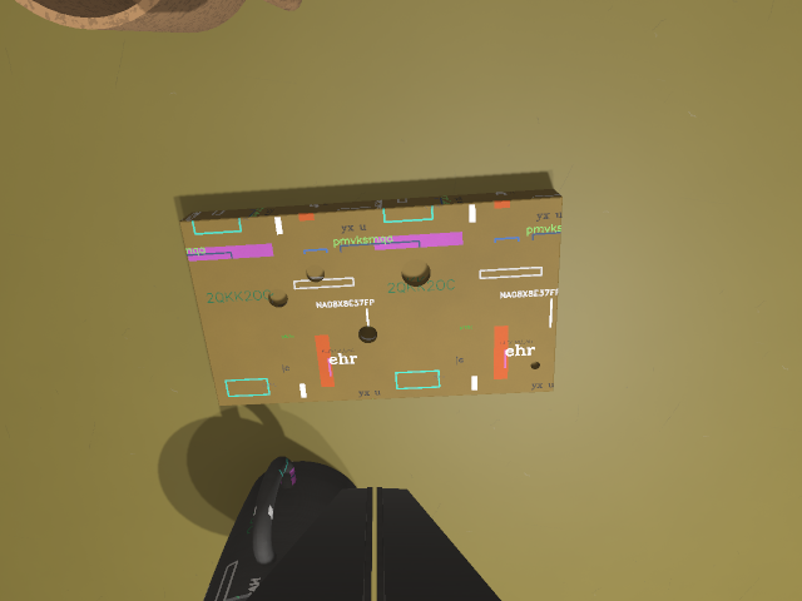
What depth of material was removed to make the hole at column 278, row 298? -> 0.5 centimetres.
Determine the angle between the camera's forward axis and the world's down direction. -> 23 deg.
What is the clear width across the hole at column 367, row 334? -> 1.1 centimetres.
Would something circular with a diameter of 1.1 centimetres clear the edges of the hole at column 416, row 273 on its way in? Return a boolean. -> True
